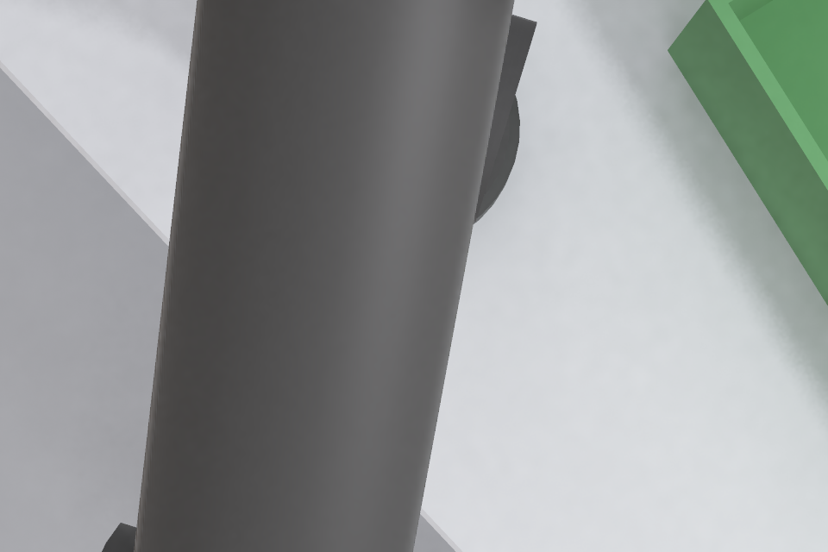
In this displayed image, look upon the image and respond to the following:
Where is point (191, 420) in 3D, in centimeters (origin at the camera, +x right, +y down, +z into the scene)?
(-3.8, 2.5, 39.8)

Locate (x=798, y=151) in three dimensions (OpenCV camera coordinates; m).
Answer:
(0.128, -0.042, 0.766)

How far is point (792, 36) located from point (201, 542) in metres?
0.53

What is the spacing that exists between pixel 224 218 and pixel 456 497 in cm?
50.6

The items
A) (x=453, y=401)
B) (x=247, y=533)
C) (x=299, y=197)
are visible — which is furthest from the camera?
(x=453, y=401)

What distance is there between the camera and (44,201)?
1666mm

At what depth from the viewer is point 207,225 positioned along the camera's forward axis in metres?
0.38

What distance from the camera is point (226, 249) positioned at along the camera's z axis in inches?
14.97

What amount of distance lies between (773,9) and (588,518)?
0.679ft

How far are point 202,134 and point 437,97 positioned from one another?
41mm

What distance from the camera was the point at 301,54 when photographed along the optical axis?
0.36 m

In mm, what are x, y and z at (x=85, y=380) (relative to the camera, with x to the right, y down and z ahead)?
(-238, 76, 1660)

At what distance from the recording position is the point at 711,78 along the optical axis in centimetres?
83.2

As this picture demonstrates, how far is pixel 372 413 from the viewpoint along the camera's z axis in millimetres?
393

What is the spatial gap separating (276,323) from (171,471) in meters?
0.04

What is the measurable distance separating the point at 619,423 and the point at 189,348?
0.50m

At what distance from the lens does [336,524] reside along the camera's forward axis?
0.40m

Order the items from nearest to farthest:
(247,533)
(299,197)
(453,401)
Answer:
(299,197)
(247,533)
(453,401)

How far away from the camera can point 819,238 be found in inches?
32.14

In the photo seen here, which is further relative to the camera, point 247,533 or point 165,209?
point 165,209

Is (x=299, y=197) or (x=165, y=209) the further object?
(x=165, y=209)

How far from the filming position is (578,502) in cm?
87.3

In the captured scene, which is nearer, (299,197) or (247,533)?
(299,197)
